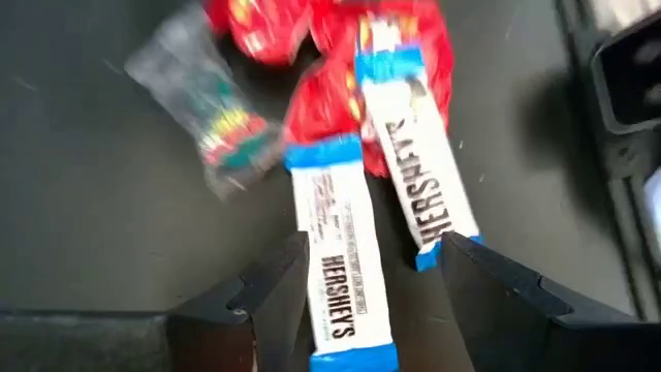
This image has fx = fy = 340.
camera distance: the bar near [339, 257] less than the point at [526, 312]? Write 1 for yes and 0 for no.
0

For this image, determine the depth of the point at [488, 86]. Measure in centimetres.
16.1cm.

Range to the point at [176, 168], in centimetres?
13.6cm.

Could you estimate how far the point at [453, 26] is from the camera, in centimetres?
16.3cm.

